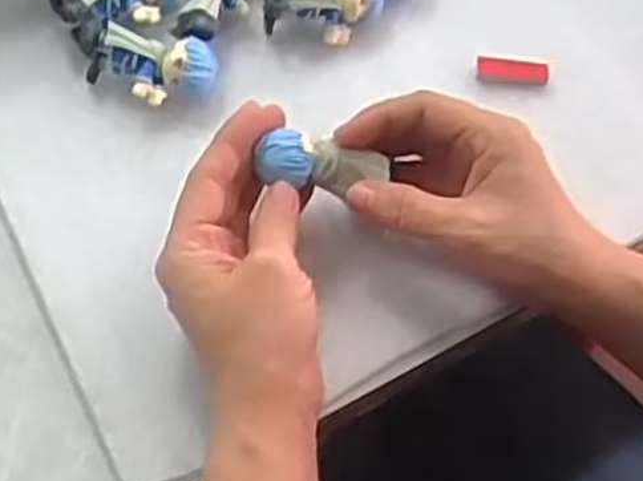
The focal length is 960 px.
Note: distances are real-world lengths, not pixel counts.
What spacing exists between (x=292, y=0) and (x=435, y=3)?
0.084 metres

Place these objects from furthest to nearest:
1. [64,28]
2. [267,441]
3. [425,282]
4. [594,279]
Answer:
[64,28]
[425,282]
[594,279]
[267,441]

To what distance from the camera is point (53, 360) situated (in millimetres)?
417

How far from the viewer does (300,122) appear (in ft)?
1.627

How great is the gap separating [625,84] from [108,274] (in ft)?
0.947

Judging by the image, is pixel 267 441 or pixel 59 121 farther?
pixel 59 121

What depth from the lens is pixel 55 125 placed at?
467 mm

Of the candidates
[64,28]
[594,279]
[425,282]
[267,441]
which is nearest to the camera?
[267,441]

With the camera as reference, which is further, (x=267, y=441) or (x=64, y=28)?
(x=64, y=28)

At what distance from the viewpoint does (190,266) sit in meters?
0.377

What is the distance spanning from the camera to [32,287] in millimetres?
430

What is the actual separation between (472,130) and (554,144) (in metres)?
0.093

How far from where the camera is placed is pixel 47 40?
50.1cm

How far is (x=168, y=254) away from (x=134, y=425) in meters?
0.073

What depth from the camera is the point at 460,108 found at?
1.357 feet

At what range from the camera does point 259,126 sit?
415 mm

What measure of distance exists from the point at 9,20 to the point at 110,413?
23.3 centimetres

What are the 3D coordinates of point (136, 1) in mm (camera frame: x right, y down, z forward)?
(-95, -122, 489)

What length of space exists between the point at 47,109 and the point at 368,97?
0.163 meters

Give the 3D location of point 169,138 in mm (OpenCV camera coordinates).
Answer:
(-74, -50, 468)

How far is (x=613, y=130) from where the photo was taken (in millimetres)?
493

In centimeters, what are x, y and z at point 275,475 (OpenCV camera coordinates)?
(-1.7, 8.5, 35.3)

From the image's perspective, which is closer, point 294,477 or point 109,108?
point 294,477
